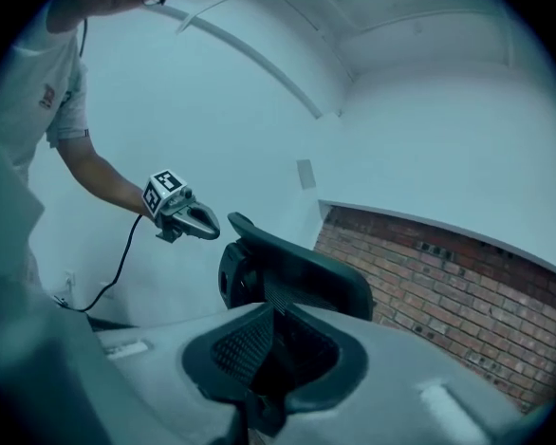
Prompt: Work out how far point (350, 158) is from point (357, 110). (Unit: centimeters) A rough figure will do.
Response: 62 cm

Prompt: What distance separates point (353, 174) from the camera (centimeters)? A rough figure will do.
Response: 98 cm

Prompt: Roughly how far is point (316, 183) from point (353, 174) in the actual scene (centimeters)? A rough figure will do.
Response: 29 cm

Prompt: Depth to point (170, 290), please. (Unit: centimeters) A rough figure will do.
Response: 76 cm

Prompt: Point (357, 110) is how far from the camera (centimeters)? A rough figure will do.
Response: 110 cm

